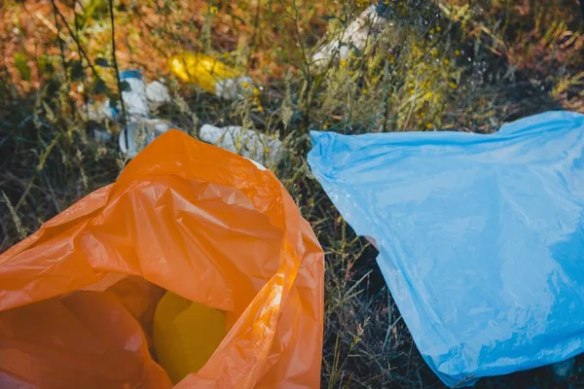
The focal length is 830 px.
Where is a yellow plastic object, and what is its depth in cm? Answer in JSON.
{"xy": [185, 335], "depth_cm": 146.1}
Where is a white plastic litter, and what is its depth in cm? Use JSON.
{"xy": [244, 143], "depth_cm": 161.9}
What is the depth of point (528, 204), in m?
1.433
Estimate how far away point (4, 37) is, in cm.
203.9
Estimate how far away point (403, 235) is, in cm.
141.0
